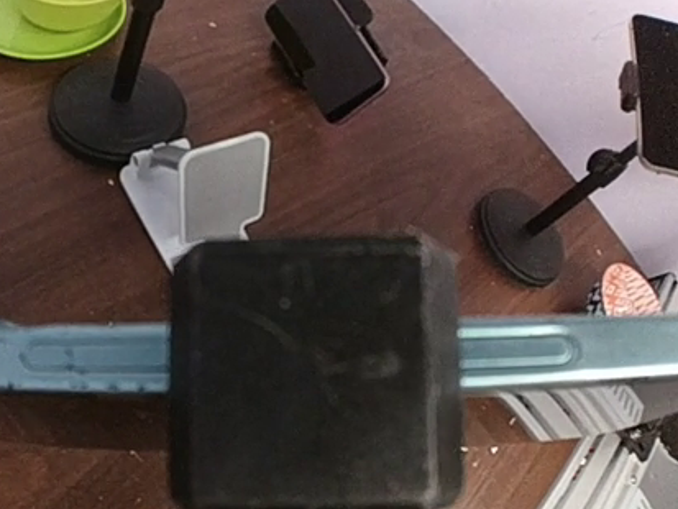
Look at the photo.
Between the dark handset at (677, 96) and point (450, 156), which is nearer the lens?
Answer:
the dark handset at (677, 96)
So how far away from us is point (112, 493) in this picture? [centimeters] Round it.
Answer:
~29 cm
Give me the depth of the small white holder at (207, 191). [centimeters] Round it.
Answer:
~33 cm
